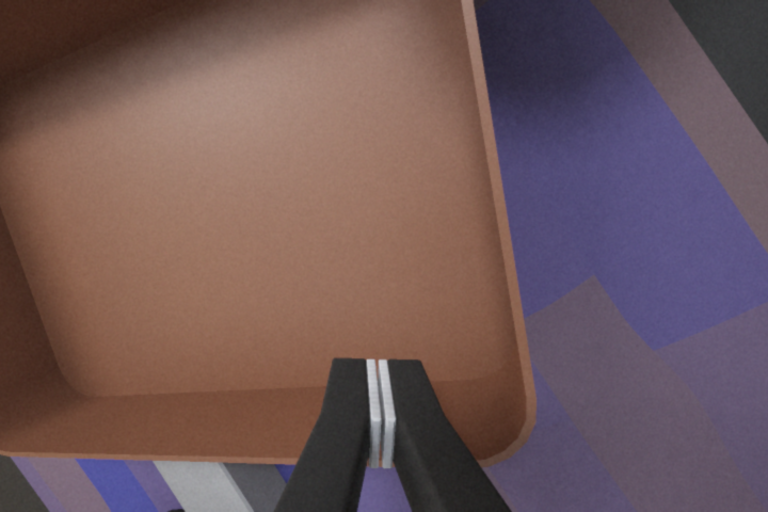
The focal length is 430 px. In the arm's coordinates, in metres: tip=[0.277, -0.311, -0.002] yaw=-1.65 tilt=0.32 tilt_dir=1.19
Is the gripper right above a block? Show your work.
Block: at (223, 485)
Spot straight below the gripper: (404, 319)
Error right in the picture ≈ -0.068 m
Error up in the picture ≈ -0.077 m
Picture right, in the arm's axes = (cos(yaw), sin(yaw)) = (cos(-1.65), sin(-1.65)) = (-0.079, -0.997)
Picture up, in the arm's axes = (-sin(yaw), cos(yaw)) = (0.997, -0.079)
Move = error right × picture right + error up × picture up = -0.068 × (-0.079, -0.997) + (-0.077) × (0.997, -0.079) = (-0.071, 0.074) m
Goal = tip + move = (0.277, -0.311) + (-0.071, 0.074) = (0.206, -0.237) m
Length of the move = √((-0.071)² + 0.074²) = 0.103 m
Lined up (within 0.02 m)? 0.103 ≥ 0.02, so no
